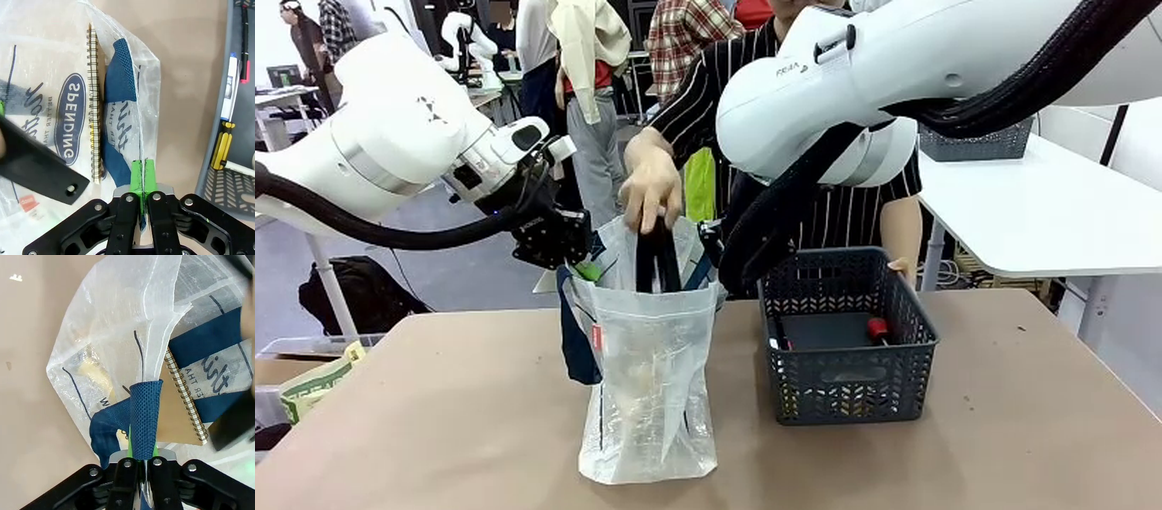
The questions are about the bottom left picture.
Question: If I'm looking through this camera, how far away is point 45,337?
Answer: 0.319 m

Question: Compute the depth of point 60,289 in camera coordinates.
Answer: 0.323 m

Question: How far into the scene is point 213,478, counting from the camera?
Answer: 0.092 m

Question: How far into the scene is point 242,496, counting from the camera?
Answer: 0.077 m

